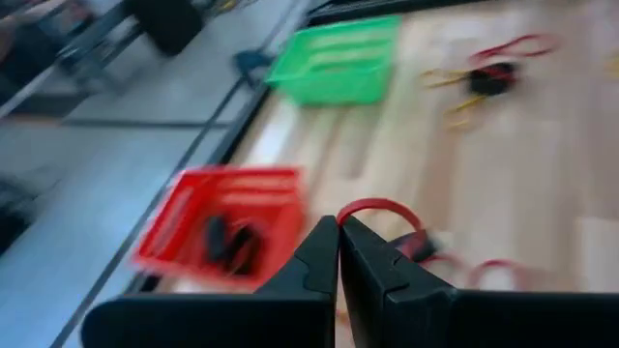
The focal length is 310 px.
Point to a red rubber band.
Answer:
[380, 215]

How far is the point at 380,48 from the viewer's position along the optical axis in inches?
16.83

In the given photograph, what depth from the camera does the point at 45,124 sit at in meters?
3.20

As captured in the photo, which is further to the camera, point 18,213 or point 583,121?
point 18,213

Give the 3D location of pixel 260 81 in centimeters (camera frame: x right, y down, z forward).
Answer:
(-7.9, -14.8, 48.8)

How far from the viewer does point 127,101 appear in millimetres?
2882

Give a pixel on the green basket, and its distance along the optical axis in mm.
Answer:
[337, 61], 468 mm

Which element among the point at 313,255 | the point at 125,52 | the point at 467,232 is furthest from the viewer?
the point at 125,52

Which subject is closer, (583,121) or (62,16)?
(583,121)

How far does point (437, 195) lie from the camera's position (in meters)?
0.29

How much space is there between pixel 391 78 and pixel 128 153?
2390 millimetres

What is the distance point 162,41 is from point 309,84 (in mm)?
3268

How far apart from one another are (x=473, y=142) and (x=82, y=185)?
8.695 feet

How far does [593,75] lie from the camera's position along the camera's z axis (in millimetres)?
306

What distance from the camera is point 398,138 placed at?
344mm

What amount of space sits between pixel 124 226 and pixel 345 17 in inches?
70.25

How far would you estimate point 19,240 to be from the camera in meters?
2.07

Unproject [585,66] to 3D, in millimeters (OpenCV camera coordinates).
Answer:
(280, -113, 317)

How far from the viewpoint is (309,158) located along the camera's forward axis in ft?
1.23
